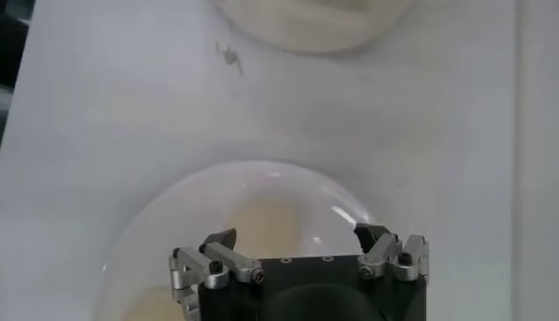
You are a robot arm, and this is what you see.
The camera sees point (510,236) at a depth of 360 millimeters.
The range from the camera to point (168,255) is 293 millimeters.
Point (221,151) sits 317 millimeters from the camera.
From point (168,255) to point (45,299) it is 118 millimeters.
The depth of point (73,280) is 281 millimeters.
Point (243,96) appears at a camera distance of 327 millimeters.
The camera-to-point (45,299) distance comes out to 275 millimeters.
